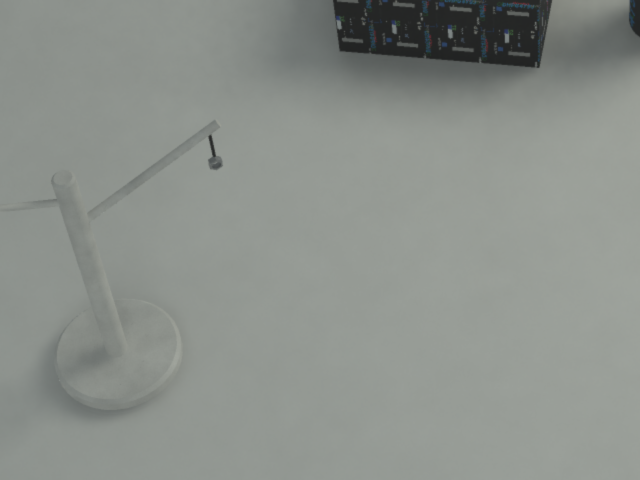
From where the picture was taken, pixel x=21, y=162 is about 1.70 meters away.
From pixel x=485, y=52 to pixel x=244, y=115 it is 0.22 meters.
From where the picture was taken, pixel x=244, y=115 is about 1.71 meters away.
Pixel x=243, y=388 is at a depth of 1.53 meters.
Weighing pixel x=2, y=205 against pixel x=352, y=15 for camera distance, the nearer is pixel x=2, y=205.
